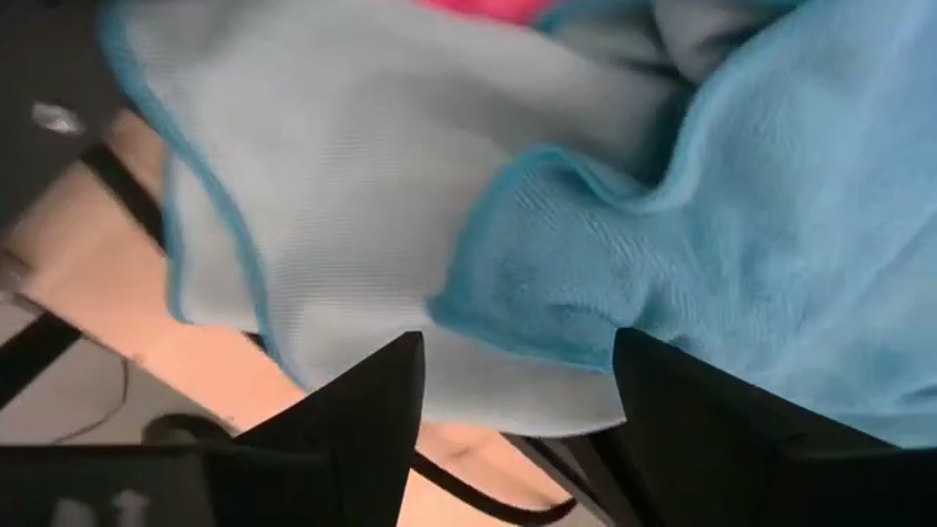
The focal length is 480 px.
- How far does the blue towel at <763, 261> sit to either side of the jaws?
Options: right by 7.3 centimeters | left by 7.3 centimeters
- right by 7.3 centimeters
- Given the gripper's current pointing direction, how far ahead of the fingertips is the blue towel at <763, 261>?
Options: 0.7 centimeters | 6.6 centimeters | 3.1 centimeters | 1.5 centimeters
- 3.1 centimeters
